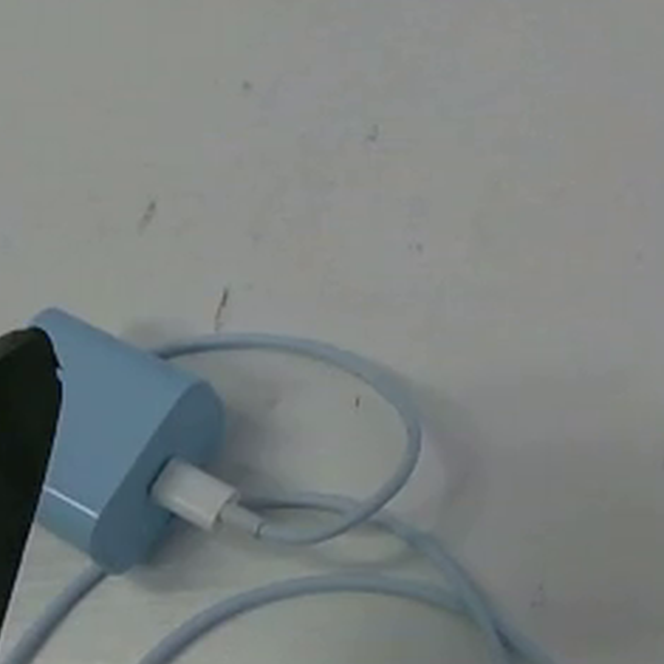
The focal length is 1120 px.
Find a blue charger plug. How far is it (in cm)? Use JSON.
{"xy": [137, 413], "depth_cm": 22.5}
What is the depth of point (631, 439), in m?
0.240
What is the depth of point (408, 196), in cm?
28.1
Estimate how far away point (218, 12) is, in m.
0.325
